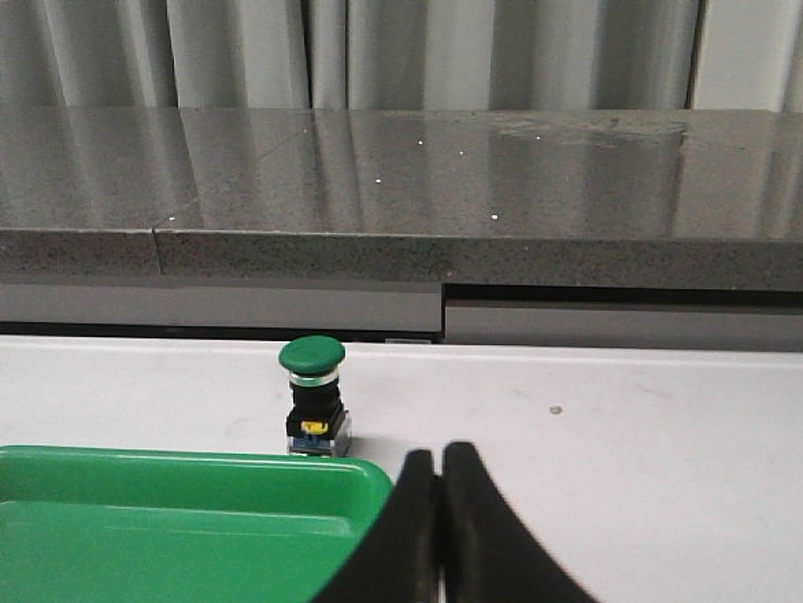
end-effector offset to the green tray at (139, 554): 6.2 inches to the left, then 6.7 inches down, then 7.4 inches forward
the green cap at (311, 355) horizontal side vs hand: left
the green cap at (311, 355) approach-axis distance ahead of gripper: 10.1 inches
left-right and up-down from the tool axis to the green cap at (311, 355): 3.0 inches to the left, then 3.5 inches down
